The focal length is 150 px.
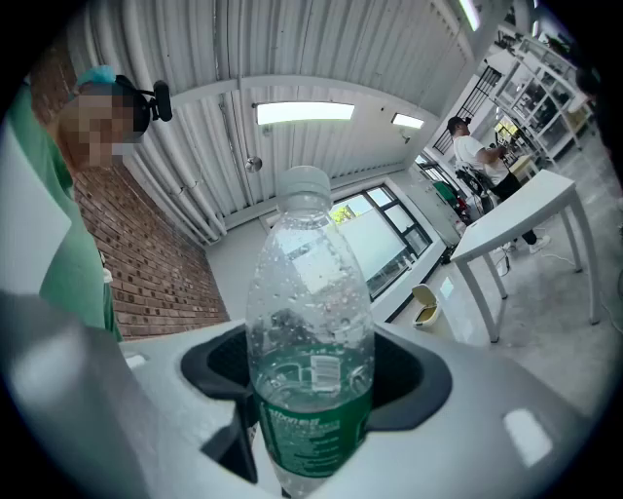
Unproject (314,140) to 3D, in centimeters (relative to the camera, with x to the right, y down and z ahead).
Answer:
(2.6, -161.9, 190.5)

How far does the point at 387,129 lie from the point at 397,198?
189.4cm

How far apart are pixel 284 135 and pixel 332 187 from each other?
153.2 cm

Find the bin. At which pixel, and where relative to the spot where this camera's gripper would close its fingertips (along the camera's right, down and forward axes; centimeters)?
[426,304], offset (103.3, 44.7, 98.0)

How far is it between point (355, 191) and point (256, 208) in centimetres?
240.0

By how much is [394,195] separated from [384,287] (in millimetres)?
2674

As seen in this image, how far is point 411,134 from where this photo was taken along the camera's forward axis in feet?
9.223

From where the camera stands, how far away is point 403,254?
3062mm

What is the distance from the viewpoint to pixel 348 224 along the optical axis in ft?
10.212

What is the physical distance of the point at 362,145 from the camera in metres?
2.504

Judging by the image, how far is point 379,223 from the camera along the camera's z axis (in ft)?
10.763

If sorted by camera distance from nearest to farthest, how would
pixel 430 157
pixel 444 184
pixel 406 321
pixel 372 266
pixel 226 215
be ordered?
pixel 406 321, pixel 226 215, pixel 372 266, pixel 444 184, pixel 430 157

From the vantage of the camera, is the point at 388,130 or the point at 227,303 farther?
the point at 388,130

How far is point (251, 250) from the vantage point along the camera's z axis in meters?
2.213

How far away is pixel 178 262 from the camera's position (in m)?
1.132

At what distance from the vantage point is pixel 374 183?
11.756ft

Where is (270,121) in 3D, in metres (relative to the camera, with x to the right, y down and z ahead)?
(-0.398, -1.183, 1.077)

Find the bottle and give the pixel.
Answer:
(310,341)

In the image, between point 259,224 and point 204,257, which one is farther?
point 259,224
